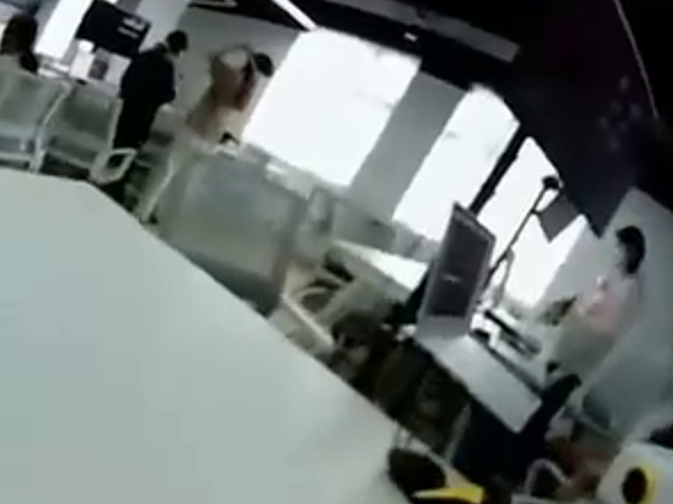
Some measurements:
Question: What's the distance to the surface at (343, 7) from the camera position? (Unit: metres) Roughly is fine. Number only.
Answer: 4.43

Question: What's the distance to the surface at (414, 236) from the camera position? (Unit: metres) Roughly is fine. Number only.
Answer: 4.32

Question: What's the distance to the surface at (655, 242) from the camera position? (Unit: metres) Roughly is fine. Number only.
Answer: 3.51

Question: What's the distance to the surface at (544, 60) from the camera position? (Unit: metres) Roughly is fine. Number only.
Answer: 0.63

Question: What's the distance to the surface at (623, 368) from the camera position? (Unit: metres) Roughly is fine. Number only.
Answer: 3.40

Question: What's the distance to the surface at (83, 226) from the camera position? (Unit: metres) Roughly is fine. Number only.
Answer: 0.78

